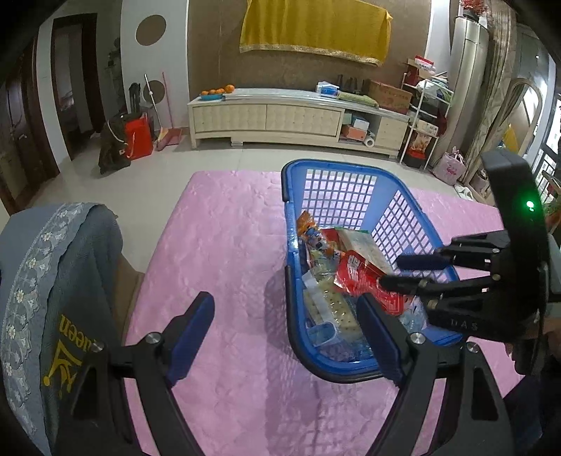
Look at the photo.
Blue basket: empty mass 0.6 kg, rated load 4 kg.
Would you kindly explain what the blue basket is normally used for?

It is normally used for holding and storing items together.

So how far away from us is the cream low cabinet located at column 281, row 119 in this picture?

1360 millimetres.

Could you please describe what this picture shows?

A black robotic gripper reaches over a blue basket of packaged items on a pink quilted surface, in a room with a low cream cabinet and a yellow cloth hanging at the back.

Which one is farther, camera-wise: the pink quilted cover located at column 224, row 245 or point column 410, row 159?

Point column 410, row 159.

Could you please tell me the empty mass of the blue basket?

0.6 kg

What depth would a depth sensor at the camera report for point column 397, row 169?

1498 millimetres.

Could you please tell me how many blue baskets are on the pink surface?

Just one

Checking: how far is point column 379, row 202 from my camera right now?

309 millimetres.

